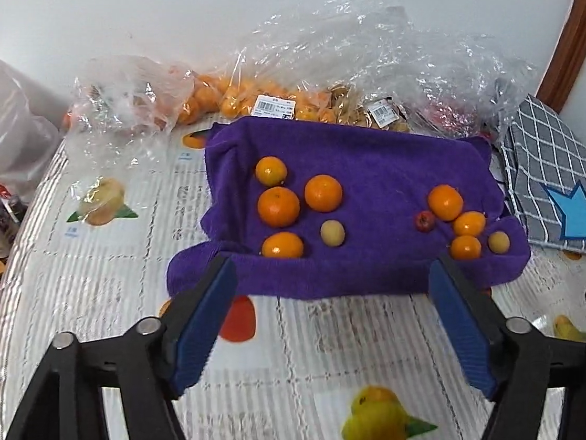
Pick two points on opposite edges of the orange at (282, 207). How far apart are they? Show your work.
True size ≈ 4.1 cm
Endpoints: (257, 207), (300, 207)
Size in pixels = 300 − 257 = 43 px
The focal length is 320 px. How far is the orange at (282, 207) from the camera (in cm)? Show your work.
Depth = focal length × true size / size in pixels = 320 × 4.1 / 43 = 30.5 cm
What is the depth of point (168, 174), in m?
0.35
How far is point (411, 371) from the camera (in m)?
0.23
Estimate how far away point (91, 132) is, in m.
0.28
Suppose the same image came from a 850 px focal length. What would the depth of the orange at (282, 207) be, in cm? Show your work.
Depth = focal length × true size / size in pixels = 850 × 4.1 / 43 = 81.0 cm
